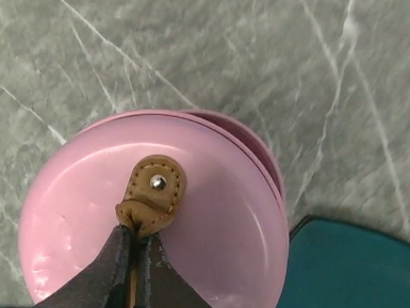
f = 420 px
As the crow flies, the pink lid @ column 212, row 217 to the spot at pixel column 29, row 27 is 33 cm.
As the crow flies, the spot at pixel column 225, row 48 to the spot at pixel column 124, row 145 is 27 cm.
From where the picture was taken, the spot at pixel column 120, row 240 is about 12 cm away.
The extra depth of the spot at pixel column 387, row 270 over the spot at pixel column 124, row 145 is 23 cm.
The 3D distance between the spot at pixel column 282, row 74 and the spot at pixel column 387, row 270 comes to 20 cm.
